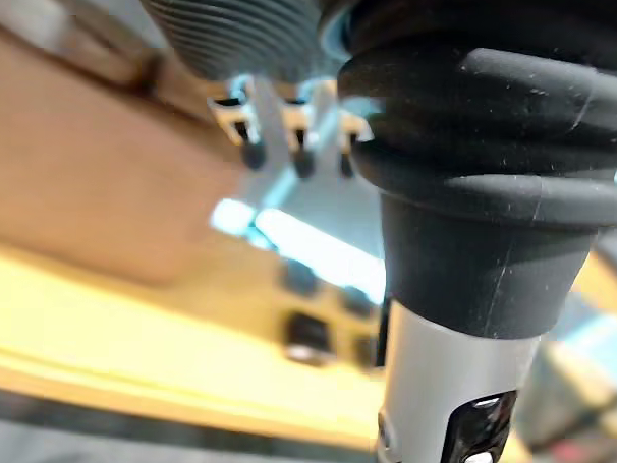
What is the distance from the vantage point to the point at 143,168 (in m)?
0.389

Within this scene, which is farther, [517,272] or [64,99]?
[64,99]

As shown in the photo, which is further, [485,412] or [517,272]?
[485,412]

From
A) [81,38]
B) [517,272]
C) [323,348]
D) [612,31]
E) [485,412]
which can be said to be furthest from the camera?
[323,348]

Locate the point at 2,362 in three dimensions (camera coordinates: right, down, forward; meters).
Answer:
(-0.317, 0.136, 0.315)

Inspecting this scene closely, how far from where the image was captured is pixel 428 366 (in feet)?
0.374

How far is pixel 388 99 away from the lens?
0.085 metres

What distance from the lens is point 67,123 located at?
35.1cm

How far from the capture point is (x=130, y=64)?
34.4 cm

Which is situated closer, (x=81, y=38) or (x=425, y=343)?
(x=425, y=343)

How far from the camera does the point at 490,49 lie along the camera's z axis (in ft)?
0.246

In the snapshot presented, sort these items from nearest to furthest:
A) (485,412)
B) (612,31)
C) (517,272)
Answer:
(612,31) → (517,272) → (485,412)

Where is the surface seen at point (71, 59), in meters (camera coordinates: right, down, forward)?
(-0.249, -0.180, 0.326)

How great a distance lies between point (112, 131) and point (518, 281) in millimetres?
420

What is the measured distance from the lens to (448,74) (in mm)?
78

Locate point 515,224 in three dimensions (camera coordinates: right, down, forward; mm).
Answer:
(58, -2, 85)

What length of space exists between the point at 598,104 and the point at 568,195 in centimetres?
2.2

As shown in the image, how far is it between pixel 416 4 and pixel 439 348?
0.105 meters

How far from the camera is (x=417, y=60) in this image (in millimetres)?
80

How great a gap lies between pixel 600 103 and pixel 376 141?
5.2 centimetres

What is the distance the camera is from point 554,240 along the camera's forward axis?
87mm

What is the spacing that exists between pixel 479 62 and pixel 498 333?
8.1 centimetres

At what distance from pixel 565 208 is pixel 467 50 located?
0.048 metres
